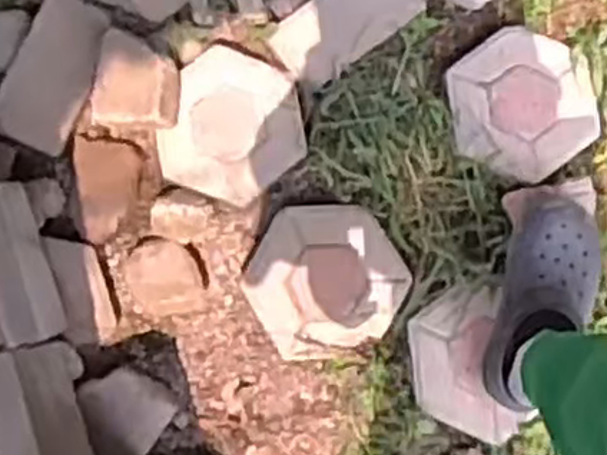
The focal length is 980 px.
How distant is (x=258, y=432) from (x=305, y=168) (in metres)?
0.35

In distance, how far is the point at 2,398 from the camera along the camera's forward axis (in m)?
0.99

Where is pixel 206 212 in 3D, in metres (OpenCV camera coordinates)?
(-0.126, -0.021, 1.284)

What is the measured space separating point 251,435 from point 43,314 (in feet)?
1.04

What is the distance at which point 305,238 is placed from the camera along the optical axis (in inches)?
49.17

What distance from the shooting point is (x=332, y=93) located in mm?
1304

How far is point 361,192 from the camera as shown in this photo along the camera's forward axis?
128.9 cm

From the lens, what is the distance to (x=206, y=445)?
127.7 centimetres

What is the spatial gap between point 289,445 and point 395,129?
439 mm

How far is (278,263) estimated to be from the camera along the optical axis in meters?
1.25

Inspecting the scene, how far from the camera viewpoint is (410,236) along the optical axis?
4.202 ft

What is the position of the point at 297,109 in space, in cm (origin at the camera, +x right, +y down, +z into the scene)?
(-0.8, -15.8, 129.7)

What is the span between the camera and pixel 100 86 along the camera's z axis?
1244mm

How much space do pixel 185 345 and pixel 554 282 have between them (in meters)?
0.48

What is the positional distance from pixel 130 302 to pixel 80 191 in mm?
164

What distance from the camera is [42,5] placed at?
4.254 ft

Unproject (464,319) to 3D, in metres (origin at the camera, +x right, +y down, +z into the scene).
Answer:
(0.208, 0.118, 1.260)

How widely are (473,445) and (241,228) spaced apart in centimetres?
41.4
